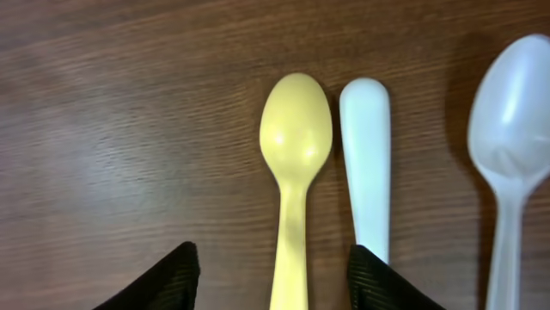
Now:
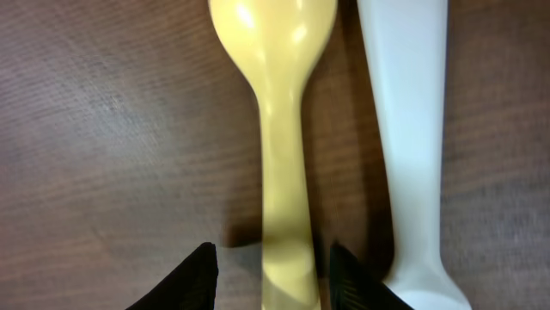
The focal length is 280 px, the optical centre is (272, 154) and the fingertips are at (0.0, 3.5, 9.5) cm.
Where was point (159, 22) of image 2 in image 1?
[222, 134]
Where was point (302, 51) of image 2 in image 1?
[310, 161]
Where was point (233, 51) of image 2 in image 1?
[266, 154]
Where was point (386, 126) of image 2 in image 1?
[355, 207]
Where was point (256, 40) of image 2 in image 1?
[282, 150]
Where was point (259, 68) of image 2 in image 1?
[281, 166]
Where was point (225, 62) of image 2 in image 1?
[261, 162]
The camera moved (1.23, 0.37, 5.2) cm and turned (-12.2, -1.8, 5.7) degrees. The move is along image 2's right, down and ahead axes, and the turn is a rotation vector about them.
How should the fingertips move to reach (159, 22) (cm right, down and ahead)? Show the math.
Same point in image 1: (222, 134)
Lens distortion: small
Corrected for the turn = (222, 134) rotated by (12.2, 1.8, -5.7) degrees = (225, 77)
Disparity in x = 225 - 159 = 66 px
Pixels from centre = 225 - 272 = -47 px
Depth = (focal length * move right - pixels from centre * move ahead) / disparity = (280 * 1.23 - (-47) * 5.2) / 66 = (344.4 - (-244.4)) / 66 = 588.8 / 66 = 8.9 cm
Right of the camera = (x - centre x) * depth / focal length = (159 - 272) * 8.9 / 280 = -3.6 cm
Down from the camera = (y - centre y) * depth / focal length = (22 - 154) * 8.9 / 280 = -4.2 cm
From the fingertips = (right, down, depth) - fingertips = (-3.6, -4.2, 8.9) - (0.0, 3.5, 9.5) = (-3.6, -7.7, -0.6) cm
Between the fingers? no
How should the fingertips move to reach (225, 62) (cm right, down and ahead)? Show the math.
Same point in image 1: (261, 162)
Lens distortion: small
Corrected for the turn = (261, 162) rotated by (12.2, 1.8, -5.7) degrees = (268, 103)
Disparity in x = 268 - 225 = 43 px
Pixels from centre = 268 - 272 = -4 px
Depth = (focal length * move right - pixels from centre * move ahead) / disparity = (280 * 1.23 - (-4) * 5.2) / 43 = (344.4 - (-20.8)) / 43 = 365.2 / 43 = 8.5 cm
Right of the camera = (x - centre x) * depth / focal length = (225 - 272) * 8.5 / 280 = -1.4 cm
Down from the camera = (y - centre y) * depth / focal length = (62 - 154) * 8.5 / 280 = -2.8 cm
From the fingertips = (right, down, depth) - fingertips = (-1.4, -2.8, 8.5) - (0.0, 3.5, 9.5) = (-1.4, -6.3, -1.0) cm
Between the fingers? no
